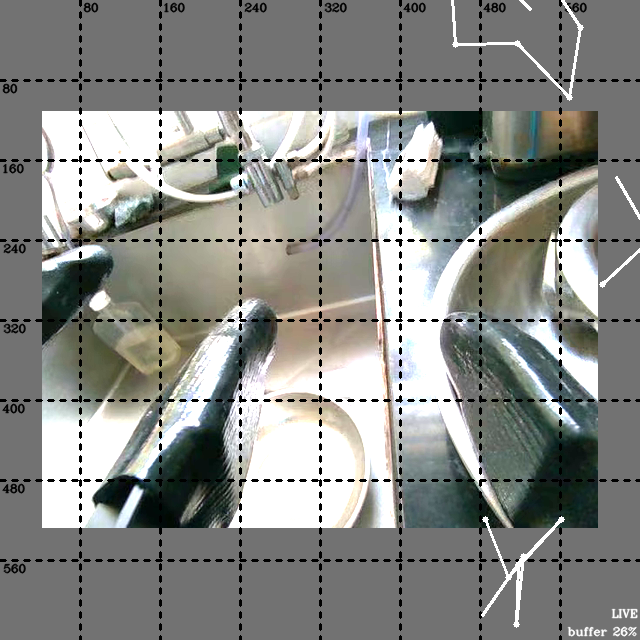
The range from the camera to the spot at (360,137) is 0.391 meters.
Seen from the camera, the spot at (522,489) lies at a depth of 0.064 meters.
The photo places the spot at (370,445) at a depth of 0.384 meters.
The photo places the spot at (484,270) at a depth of 0.146 meters.
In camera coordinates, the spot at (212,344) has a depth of 0.072 meters.
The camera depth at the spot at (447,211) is 0.227 meters.
